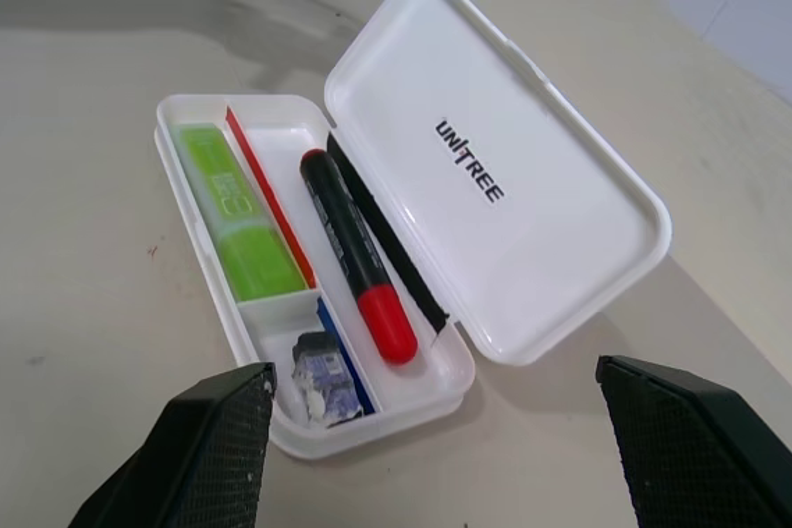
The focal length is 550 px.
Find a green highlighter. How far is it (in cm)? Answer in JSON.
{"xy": [258, 264], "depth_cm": 23.0}
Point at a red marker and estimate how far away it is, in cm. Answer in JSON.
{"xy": [376, 296], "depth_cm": 24.3}
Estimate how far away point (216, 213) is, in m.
0.241
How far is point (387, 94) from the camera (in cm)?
28.0
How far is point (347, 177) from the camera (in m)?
0.288
